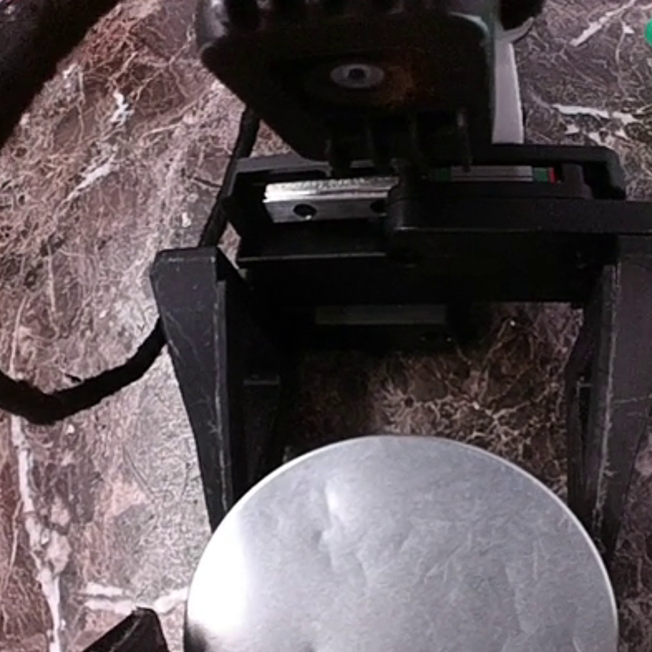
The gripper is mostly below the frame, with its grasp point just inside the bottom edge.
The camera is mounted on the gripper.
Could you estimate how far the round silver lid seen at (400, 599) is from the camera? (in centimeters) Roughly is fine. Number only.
9
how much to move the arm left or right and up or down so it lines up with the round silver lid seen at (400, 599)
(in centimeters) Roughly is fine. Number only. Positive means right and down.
0, -1
